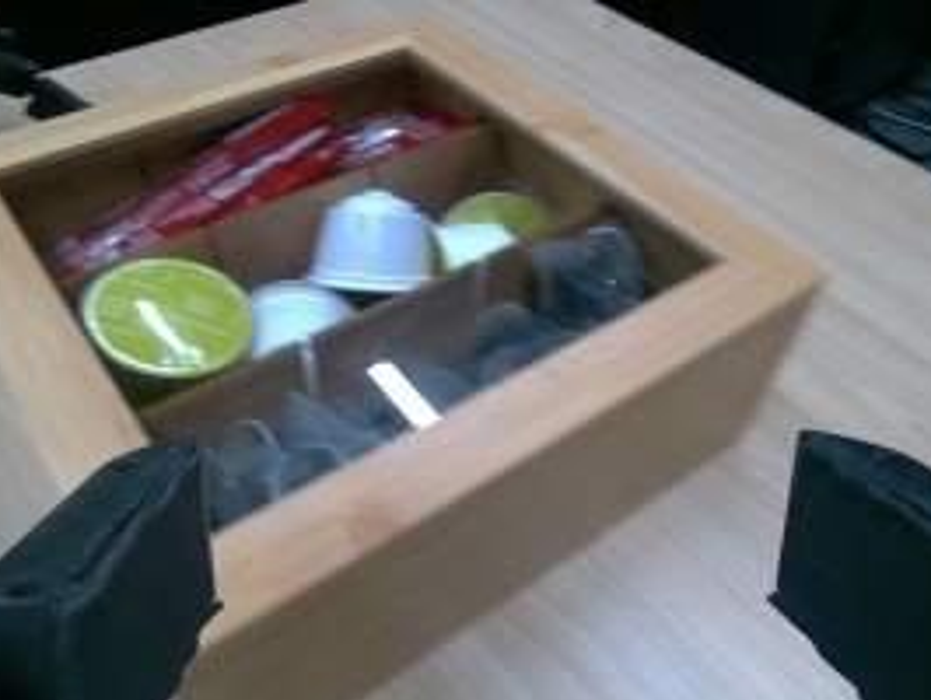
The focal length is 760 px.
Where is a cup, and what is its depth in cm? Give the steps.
Location: (376, 253)
Opposite edges: (320, 241), (428, 241)
Size in the image = 428 − 320 = 108 px
Actual size ≈ 4.0 cm
Depth = focal length × actual size / size in the image = 760 × 4.0 / 108 = 28.1 cm
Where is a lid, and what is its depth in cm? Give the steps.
Location: (169, 313)
Opposite edges: (82, 318), (250, 318)
Size in the image = 250 − 82 = 168 px
Actual size ≈ 5.2 cm
Depth = focal length × actual size / size in the image = 760 × 5.2 / 168 = 23.5 cm
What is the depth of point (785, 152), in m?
0.45
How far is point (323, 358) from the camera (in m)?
0.24
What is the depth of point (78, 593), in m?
0.06
